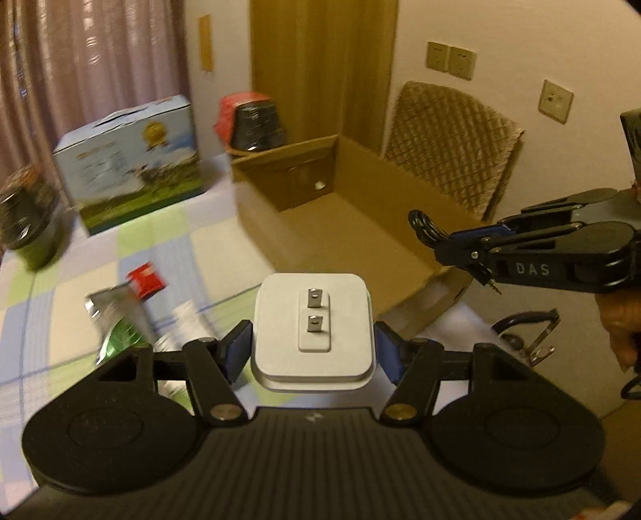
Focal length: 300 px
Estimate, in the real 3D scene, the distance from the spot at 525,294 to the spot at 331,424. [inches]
37.6
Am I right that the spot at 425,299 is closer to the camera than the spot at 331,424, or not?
no
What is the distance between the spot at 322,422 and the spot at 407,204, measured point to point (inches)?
16.9
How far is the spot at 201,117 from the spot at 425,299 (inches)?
50.7
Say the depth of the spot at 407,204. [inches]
17.6
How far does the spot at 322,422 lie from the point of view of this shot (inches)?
2.3
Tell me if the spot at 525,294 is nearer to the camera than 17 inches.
no
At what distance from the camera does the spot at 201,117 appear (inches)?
47.0
